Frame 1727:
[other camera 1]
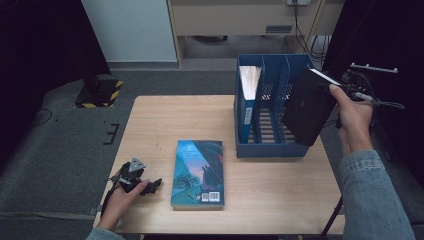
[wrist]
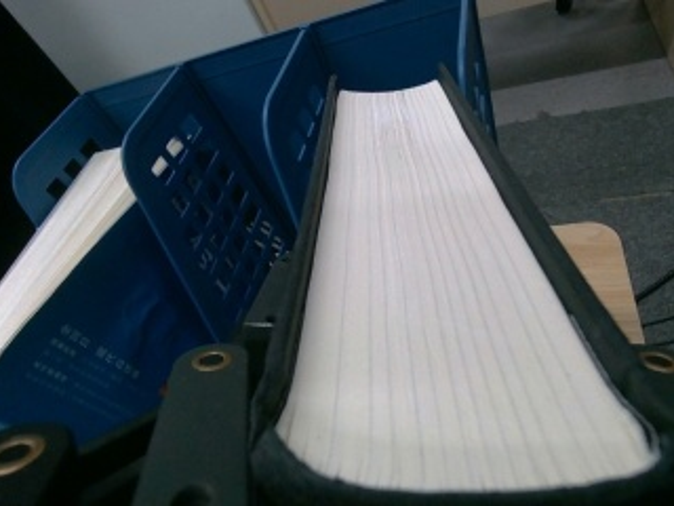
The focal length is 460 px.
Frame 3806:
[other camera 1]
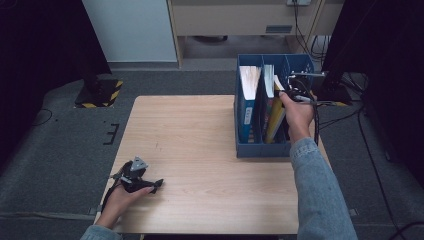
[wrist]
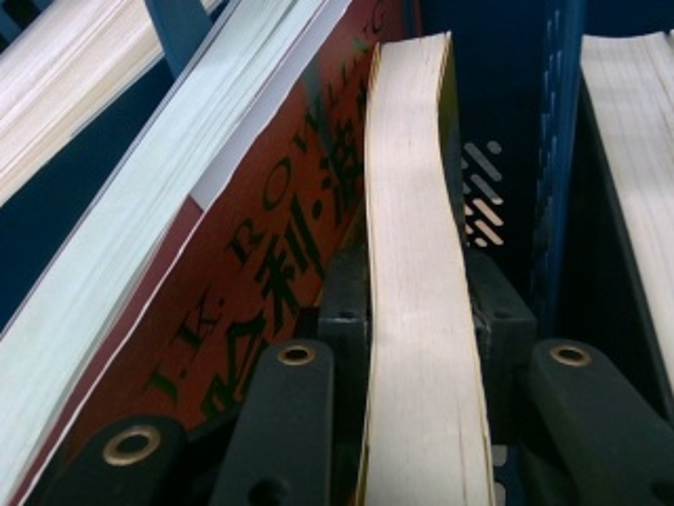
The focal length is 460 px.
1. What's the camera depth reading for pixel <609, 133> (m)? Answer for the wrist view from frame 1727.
1.25 meters
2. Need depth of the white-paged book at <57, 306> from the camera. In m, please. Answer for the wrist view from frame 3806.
0.07 meters
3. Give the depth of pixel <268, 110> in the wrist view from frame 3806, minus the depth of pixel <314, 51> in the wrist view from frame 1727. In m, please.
-0.15 meters
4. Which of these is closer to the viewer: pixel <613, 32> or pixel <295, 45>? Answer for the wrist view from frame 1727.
pixel <295, 45>
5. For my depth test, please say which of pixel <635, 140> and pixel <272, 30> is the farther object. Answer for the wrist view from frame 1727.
pixel <272, 30>
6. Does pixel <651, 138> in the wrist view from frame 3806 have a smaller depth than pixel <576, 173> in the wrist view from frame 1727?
yes
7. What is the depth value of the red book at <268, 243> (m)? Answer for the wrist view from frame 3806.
0.10 meters
